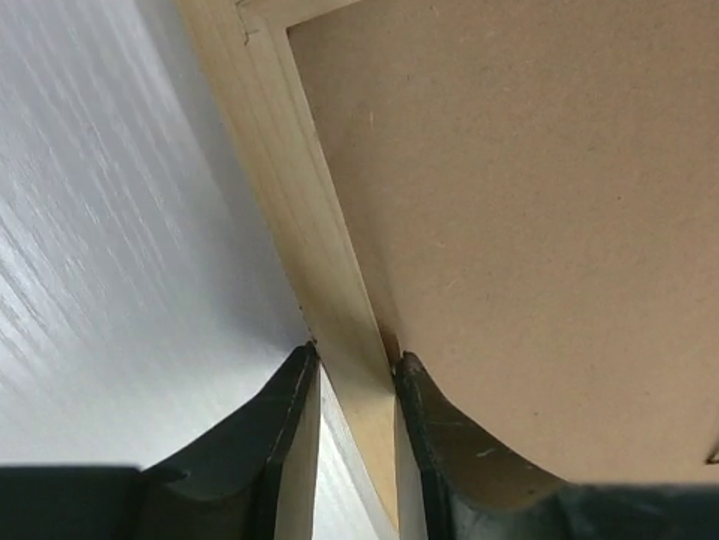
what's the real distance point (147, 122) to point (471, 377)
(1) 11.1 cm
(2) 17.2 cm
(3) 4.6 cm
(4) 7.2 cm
1
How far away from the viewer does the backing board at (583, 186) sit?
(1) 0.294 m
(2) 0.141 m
2
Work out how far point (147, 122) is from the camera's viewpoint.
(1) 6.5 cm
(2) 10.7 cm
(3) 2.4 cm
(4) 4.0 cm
2
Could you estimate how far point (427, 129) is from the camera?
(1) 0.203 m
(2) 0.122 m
2
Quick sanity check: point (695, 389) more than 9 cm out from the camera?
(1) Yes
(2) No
1
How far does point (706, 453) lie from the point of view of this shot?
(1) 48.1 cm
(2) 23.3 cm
2
